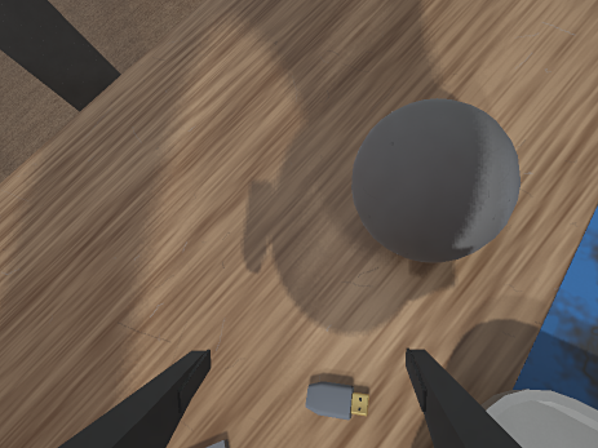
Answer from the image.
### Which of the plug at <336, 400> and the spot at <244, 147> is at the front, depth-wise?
the plug at <336, 400>

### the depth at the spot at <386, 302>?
16.6cm

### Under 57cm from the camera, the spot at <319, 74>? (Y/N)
Y

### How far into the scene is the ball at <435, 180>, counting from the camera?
11.5cm

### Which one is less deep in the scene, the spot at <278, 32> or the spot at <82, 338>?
the spot at <82, 338>

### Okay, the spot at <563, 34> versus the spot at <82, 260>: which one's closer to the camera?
the spot at <563, 34>

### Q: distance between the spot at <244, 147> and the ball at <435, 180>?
15.0cm

